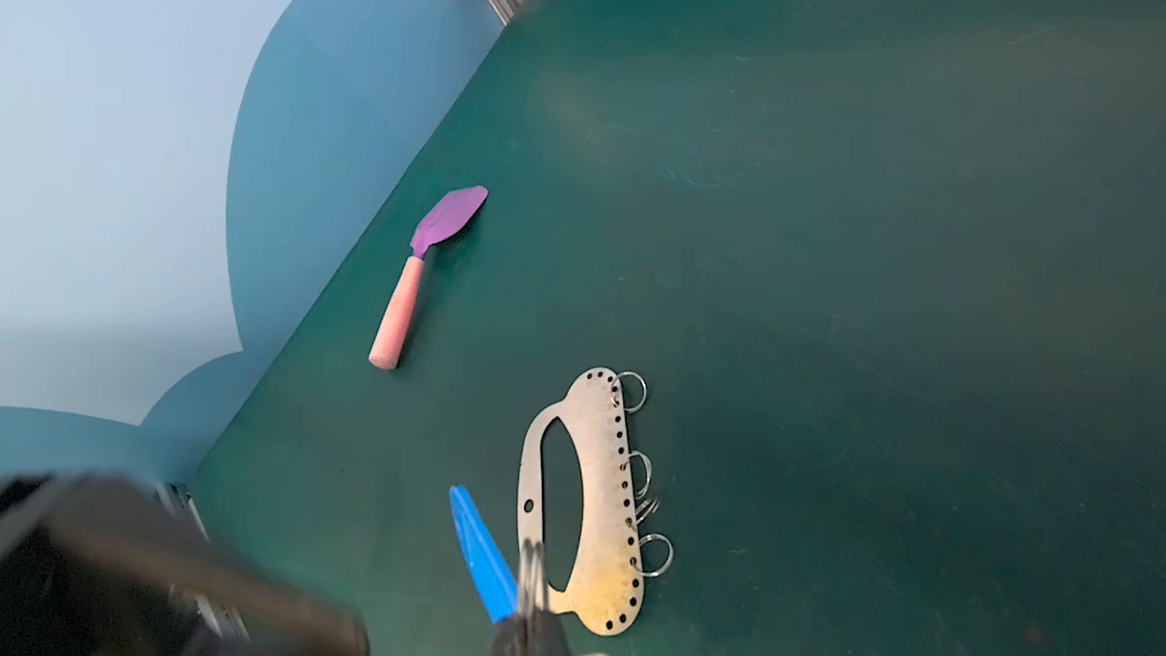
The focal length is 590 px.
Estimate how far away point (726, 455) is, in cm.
32.1
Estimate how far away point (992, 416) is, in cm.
26.1
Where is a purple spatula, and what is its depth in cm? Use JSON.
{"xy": [458, 205], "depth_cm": 60.1}
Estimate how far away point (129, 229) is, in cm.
60.8
